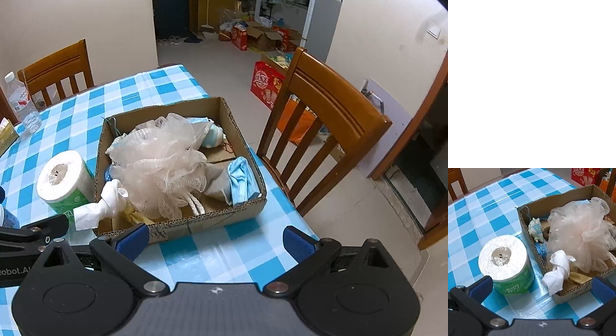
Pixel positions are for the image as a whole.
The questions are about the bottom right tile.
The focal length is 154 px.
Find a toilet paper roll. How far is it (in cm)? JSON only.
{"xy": [503, 257], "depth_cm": 27.0}
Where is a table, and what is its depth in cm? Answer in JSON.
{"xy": [479, 216], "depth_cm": 49.5}
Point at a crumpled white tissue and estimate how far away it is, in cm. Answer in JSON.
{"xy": [559, 269], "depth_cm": 25.3}
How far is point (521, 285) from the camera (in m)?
0.288
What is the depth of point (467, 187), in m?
1.883
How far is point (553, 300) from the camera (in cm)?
30.8
